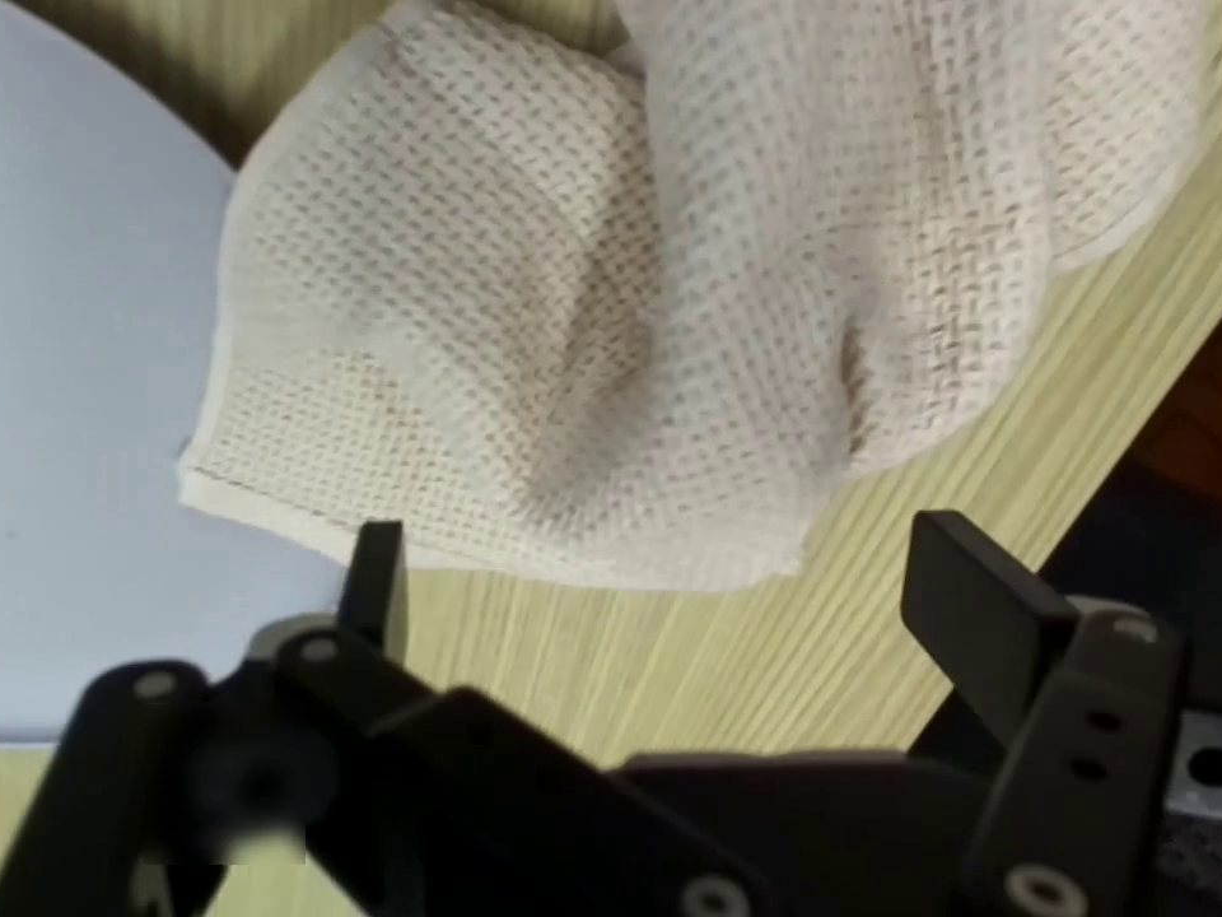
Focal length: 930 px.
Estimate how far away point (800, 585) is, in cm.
32.4
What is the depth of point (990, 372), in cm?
21.9
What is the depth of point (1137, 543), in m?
0.531
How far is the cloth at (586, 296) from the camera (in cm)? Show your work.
Physical span ≈ 19.8 cm
Edge pixels: (218, 296), (1043, 296)
Span in pixels = 1043 - 218 = 825 px
Depth = focal length · physical span / span in pixels = 930 · 19.8 / 825 = 22.3 cm
